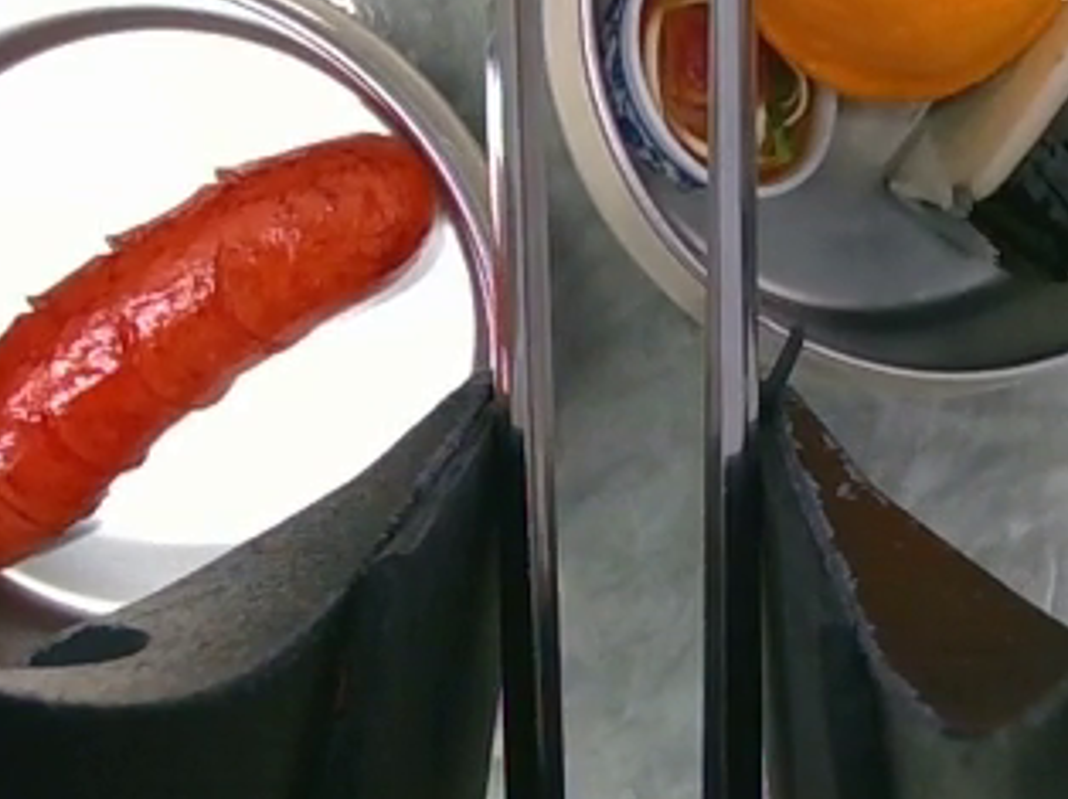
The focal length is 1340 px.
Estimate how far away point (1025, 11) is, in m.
0.194
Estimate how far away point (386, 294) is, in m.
0.224
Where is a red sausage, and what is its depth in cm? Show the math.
Location: (137, 341)
Endpoints: (95, 255), (211, 402)
Apparent size = √((211 - 95)² + (402 - 255)²) = 187 px
True size ≈ 2.7 cm
Depth = focal length · true size / apparent size = 1340 · 2.7 / 187 = 19.3 cm
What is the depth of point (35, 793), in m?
0.046
